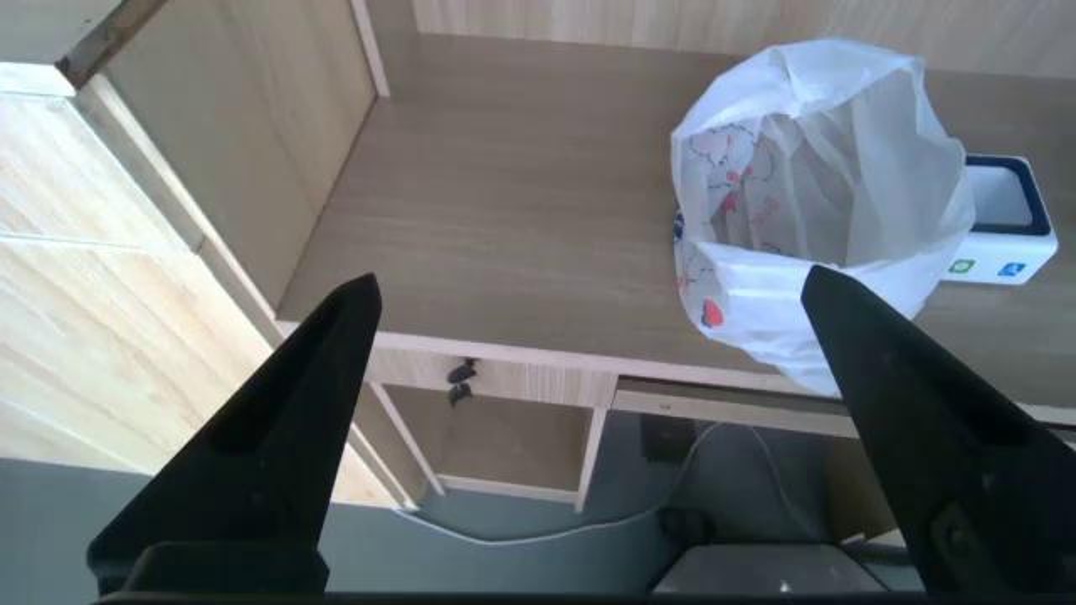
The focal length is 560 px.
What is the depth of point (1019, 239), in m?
0.495
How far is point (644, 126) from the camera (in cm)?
65.7
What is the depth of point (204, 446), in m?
0.080
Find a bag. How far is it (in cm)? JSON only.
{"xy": [826, 185], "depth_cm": 58.2}
